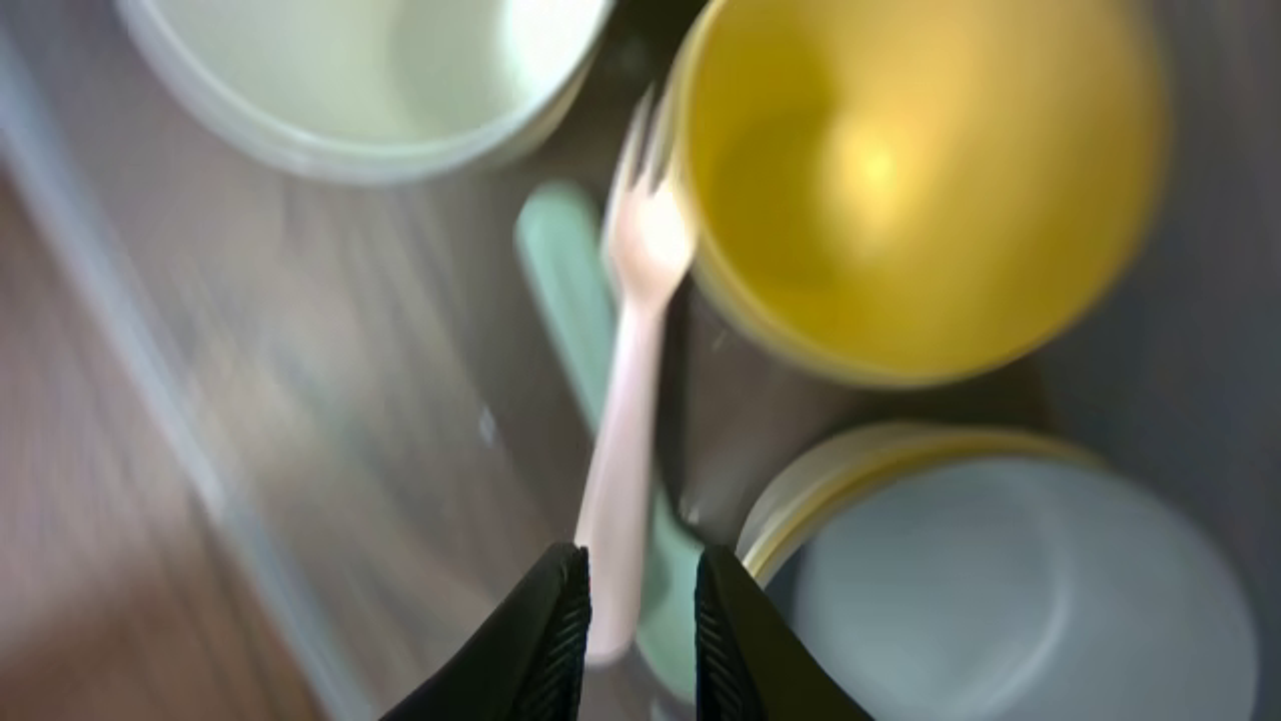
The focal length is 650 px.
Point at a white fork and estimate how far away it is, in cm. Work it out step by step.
Position in the image: (647, 233)
Edge pixels: (609, 661), (662, 103)
Apparent size = sqrt((662 - 609)^2 + (661 - 103)^2) = 561 px
Physical size ≈ 17.4 cm
Depth = focal length * physical size / apparent size = 650 * 17.4 / 561 = 20.2 cm
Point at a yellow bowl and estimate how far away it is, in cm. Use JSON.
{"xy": [851, 169], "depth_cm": 17.5}
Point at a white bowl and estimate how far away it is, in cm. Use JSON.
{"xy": [425, 83], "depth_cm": 17.8}
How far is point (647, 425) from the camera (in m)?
0.197
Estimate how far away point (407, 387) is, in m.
0.199
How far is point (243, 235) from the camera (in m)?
0.191
